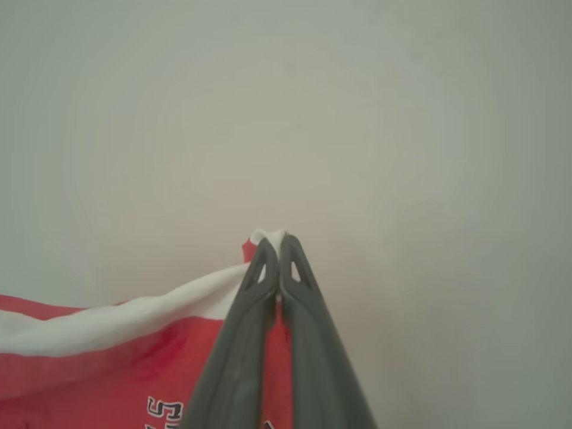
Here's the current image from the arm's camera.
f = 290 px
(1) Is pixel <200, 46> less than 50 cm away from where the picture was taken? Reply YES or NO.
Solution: YES
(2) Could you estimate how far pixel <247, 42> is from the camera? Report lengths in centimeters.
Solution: Approximately 29.2 cm
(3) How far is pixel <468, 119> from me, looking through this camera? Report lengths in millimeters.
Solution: Approximately 256 mm
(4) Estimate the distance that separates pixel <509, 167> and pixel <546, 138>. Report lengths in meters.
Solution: Approximately 0.033 m
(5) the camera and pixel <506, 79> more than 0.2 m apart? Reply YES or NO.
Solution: YES
